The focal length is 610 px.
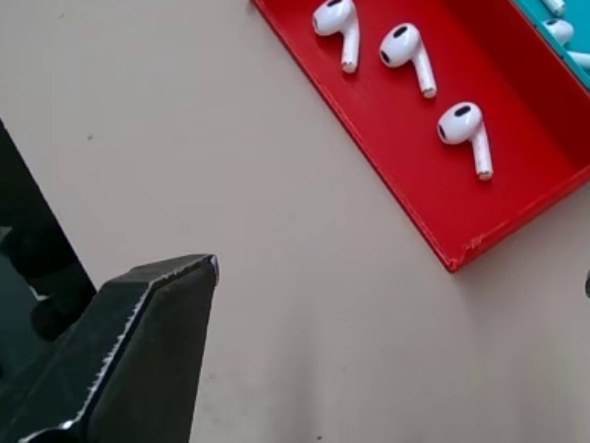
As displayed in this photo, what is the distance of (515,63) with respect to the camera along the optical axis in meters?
0.24

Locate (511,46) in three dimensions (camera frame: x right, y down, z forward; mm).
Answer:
(87, -71, 237)

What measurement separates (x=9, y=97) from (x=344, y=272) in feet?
0.48

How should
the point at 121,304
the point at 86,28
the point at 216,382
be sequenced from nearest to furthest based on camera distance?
the point at 121,304 → the point at 216,382 → the point at 86,28

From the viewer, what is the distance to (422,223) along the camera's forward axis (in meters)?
0.23

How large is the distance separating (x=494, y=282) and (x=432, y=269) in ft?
0.08

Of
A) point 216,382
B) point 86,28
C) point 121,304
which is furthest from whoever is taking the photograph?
point 86,28

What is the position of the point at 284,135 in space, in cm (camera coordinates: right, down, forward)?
(-0.3, -3.4, 24.3)

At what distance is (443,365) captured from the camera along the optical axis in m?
0.21

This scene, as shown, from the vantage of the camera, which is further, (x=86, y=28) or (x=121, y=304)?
(x=86, y=28)

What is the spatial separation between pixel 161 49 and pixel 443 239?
0.14 m

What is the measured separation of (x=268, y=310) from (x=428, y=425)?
0.07 meters

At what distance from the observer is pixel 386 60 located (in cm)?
25.1

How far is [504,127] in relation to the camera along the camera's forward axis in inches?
9.52

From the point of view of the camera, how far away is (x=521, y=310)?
0.710 ft

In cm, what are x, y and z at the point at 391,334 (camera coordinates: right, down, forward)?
(3.5, 4.1, 21.3)

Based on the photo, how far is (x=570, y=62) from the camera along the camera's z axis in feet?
0.72

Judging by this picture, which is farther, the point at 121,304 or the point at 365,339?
the point at 365,339

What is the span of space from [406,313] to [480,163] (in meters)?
0.07

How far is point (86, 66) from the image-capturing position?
0.25 metres

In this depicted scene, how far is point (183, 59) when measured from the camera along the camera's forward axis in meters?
0.26

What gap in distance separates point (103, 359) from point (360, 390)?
0.15 meters
